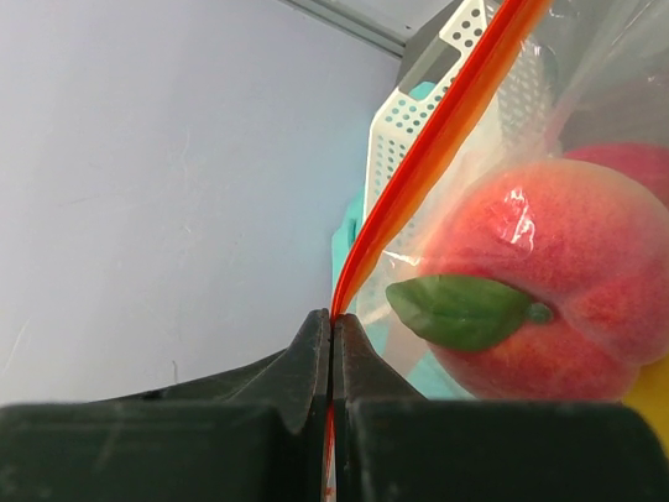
From the camera's viewpoint, the farther of the point at <314, 360> and the point at <617, 291> is the point at <617, 291>.
In camera coordinates, the point at <623, 298> has a depth of 14.7 cm.
Looking at the point at <618, 291> and the point at <291, 146>, the one further back is the point at <291, 146>.
